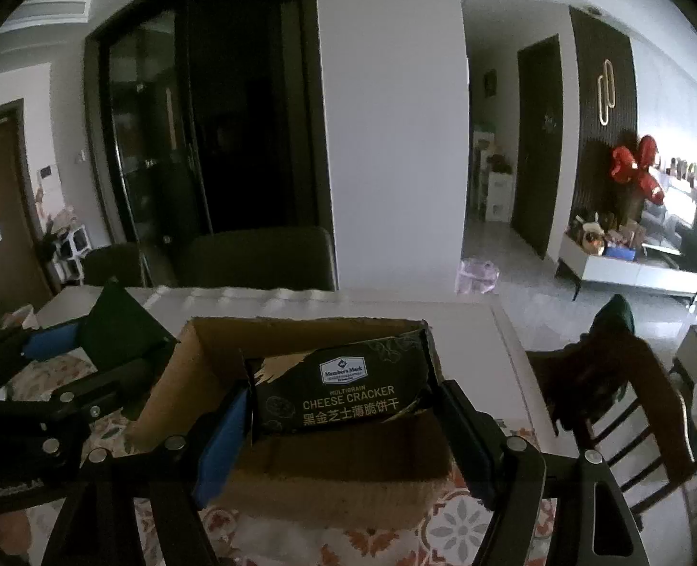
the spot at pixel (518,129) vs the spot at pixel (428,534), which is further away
the spot at pixel (518,129)

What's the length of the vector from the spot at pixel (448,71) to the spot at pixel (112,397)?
52.7 inches

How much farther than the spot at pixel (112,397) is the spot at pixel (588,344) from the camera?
12.6 inches

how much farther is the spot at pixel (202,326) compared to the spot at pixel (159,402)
2.7 inches

